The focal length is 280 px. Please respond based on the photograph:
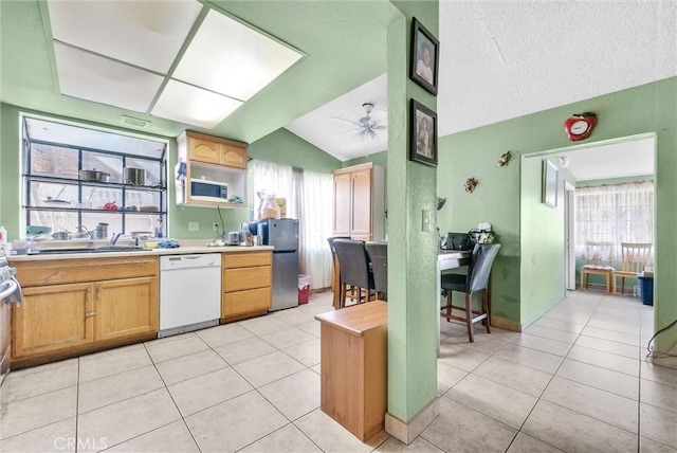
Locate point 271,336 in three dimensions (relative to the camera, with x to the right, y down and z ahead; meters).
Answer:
(-0.71, 1.16, 2.94)

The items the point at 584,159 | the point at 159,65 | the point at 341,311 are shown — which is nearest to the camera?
the point at 341,311

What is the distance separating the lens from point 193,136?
11.2 ft

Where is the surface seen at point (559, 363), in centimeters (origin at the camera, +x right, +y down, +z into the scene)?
(188, 117, 237)

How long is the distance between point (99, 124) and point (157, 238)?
142cm

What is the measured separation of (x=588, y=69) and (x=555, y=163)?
223cm

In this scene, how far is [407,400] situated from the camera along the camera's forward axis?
1.48 meters

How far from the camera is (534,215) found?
3.50 meters

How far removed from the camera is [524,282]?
322 cm

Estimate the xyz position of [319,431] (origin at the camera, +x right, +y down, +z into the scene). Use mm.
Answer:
(-102, 1131, 1537)

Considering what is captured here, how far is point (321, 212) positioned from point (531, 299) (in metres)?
3.43

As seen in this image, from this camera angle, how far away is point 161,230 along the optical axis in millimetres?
3592

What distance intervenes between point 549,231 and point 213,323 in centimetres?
468

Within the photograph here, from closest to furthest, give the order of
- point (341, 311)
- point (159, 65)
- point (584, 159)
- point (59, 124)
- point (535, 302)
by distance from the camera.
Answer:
point (341, 311) → point (159, 65) → point (59, 124) → point (535, 302) → point (584, 159)

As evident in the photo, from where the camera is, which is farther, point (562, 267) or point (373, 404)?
point (562, 267)

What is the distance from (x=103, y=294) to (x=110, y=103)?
1839 mm

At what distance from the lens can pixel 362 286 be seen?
10.5ft

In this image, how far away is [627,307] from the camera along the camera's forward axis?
13.7ft

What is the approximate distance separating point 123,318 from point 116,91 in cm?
208

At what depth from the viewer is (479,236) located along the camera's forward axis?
3.29m

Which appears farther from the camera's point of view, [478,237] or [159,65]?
[478,237]

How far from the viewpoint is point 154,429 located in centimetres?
155

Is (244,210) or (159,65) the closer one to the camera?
(159,65)
